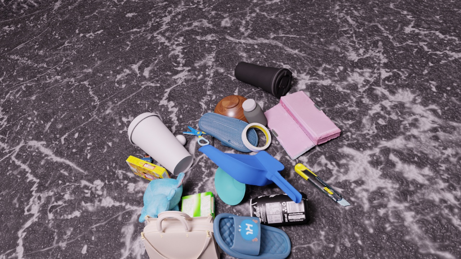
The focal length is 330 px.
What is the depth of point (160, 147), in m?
1.014
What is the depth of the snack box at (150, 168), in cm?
105.2
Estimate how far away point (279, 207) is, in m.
0.823
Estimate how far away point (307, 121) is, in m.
1.046
